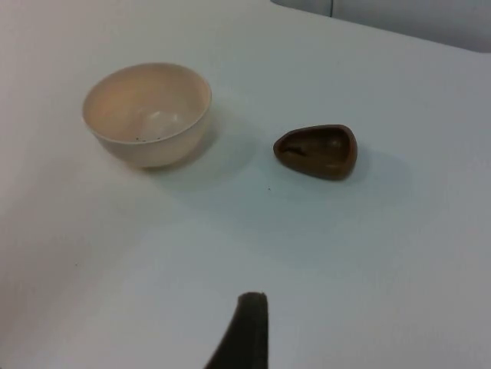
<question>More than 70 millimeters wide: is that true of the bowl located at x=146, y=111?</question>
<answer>Yes.</answer>
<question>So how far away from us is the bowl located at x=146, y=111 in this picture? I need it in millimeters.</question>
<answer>About 598 millimeters from the camera.</answer>
